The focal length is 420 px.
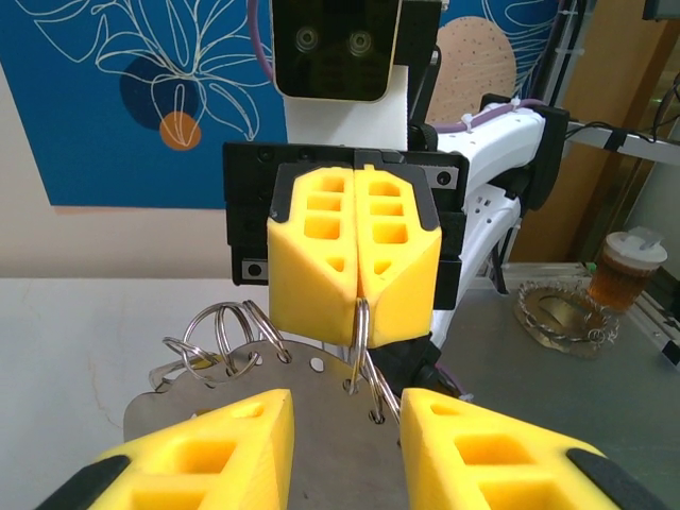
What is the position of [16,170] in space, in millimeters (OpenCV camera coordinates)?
(-516, -133, 657)

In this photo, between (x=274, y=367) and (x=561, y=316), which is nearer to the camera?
(x=274, y=367)

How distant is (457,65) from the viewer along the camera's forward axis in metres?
0.621

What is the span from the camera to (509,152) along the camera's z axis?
1.328 feet

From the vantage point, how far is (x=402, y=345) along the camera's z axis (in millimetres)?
447

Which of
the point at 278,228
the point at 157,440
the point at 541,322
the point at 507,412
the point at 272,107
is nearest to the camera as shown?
the point at 157,440

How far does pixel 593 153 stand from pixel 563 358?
539 millimetres

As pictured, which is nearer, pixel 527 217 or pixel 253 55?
pixel 253 55

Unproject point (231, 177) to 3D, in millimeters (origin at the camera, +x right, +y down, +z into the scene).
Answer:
(-43, -30, 164)

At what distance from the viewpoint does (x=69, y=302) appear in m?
0.683

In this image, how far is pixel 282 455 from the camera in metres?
0.081

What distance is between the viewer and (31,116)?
0.616 meters

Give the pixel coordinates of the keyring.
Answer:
(362,339)

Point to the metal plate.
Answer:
(319, 436)

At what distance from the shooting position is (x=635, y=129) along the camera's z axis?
2.937ft

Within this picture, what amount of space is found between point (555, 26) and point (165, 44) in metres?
0.551

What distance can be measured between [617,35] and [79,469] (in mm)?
1120

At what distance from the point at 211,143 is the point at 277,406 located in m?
0.639

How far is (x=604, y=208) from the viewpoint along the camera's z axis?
988mm
